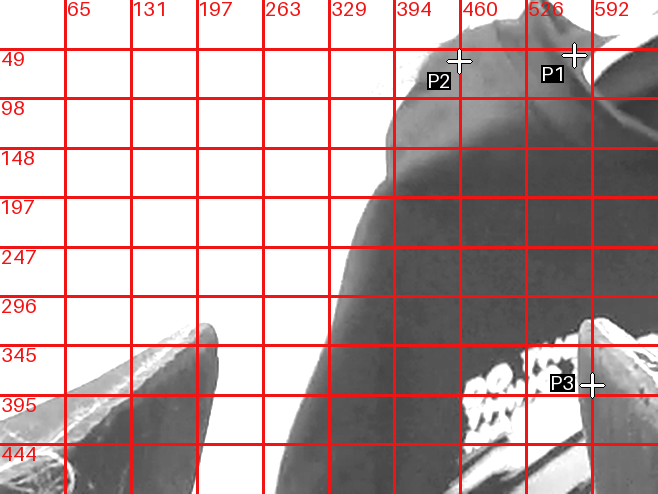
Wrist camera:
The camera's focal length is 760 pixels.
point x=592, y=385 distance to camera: 13.3 cm
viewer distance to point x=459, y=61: 23.6 cm
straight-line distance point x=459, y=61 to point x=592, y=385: 13.3 cm
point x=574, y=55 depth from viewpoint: 21.7 cm
